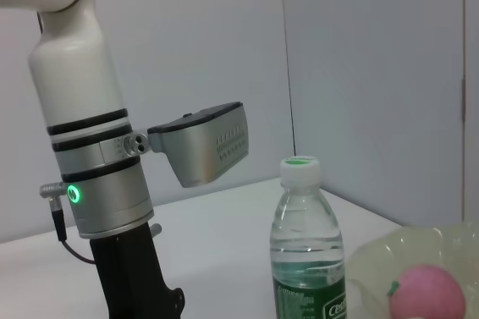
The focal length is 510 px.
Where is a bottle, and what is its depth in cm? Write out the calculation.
Location: (306, 246)
Edge pixels: (271, 256), (343, 253)
Span in pixels = sqrt((343 - 271)^2 + (256 - 253)^2) = 72 px
Actual span: about 5.7 cm
Distance from the camera = focal length * actual span / span in pixels = 510 * 5.7 / 72 = 40.4 cm
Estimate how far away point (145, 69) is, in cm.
82.9
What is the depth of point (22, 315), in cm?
57.7
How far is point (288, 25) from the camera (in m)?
0.887
